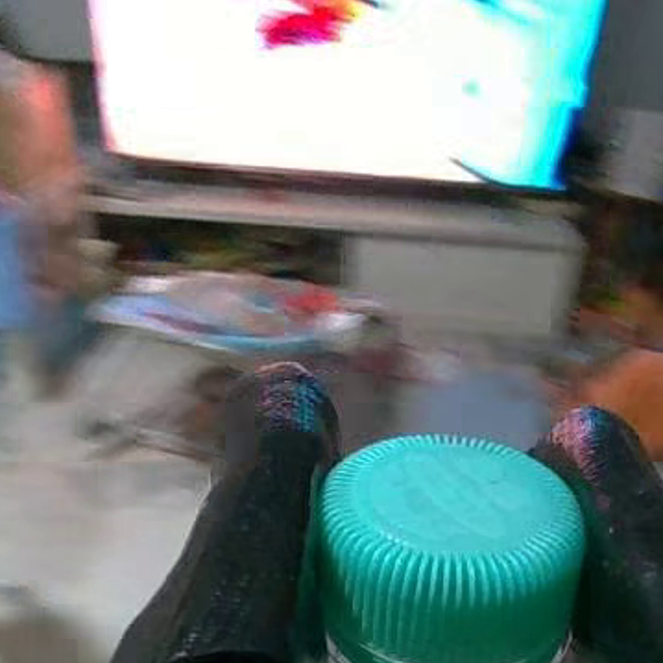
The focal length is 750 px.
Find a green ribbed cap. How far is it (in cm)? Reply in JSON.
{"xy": [453, 534], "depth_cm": 7.0}
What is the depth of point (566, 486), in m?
0.081
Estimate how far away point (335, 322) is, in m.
1.233
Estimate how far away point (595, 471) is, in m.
0.081
